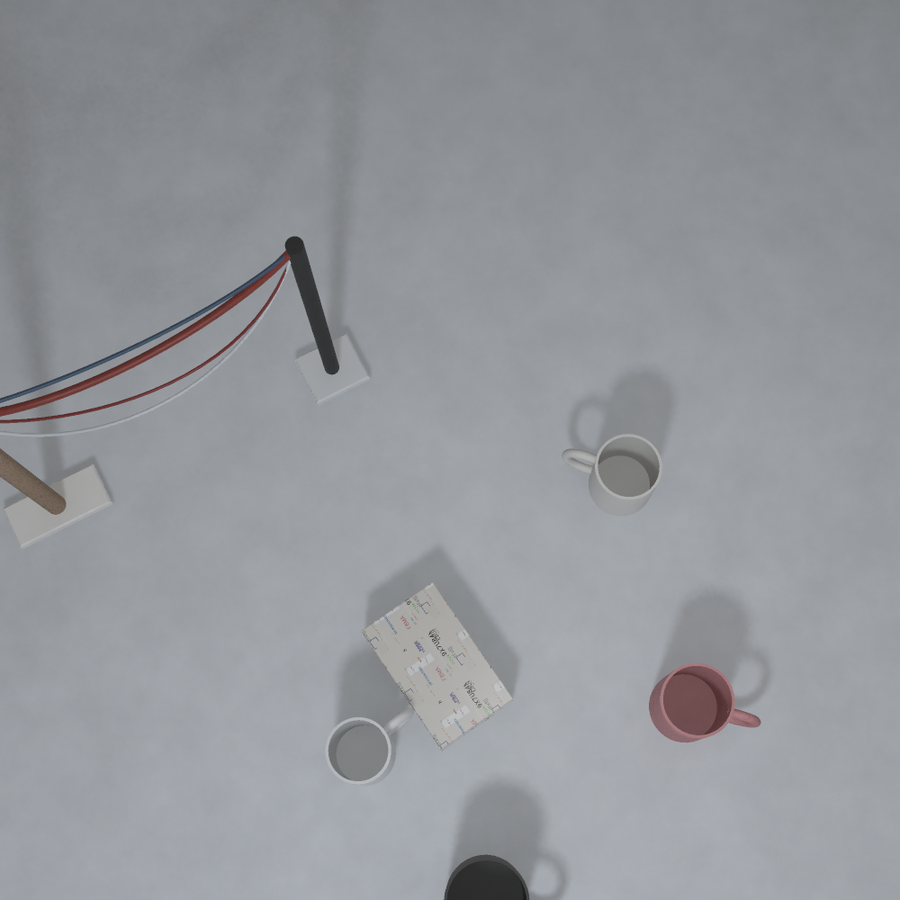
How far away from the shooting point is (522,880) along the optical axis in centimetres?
160.1

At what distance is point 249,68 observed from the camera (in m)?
1.92

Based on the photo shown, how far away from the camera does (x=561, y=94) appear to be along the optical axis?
191.2 cm

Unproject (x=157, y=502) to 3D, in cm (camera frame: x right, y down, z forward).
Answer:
(-33.2, 6.0, 180.5)

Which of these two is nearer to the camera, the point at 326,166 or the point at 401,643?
the point at 401,643

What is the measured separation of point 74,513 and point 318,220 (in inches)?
17.45

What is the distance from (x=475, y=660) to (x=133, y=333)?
1.822 feet

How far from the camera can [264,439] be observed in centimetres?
182.0

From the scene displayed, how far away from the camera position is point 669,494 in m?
1.80

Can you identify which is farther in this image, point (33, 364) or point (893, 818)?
point (33, 364)

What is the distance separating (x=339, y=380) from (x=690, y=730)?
55.5cm

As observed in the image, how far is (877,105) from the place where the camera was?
74.94 inches

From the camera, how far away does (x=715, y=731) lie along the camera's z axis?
163.6cm

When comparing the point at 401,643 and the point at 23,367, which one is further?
the point at 23,367

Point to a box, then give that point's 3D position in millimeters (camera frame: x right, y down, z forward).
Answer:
(437, 666), at (-13, 232, 1703)

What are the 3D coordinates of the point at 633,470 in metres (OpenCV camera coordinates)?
(0.208, 0.023, 1.803)

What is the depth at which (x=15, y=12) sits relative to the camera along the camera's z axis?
1.94 m

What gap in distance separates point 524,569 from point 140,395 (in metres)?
0.47
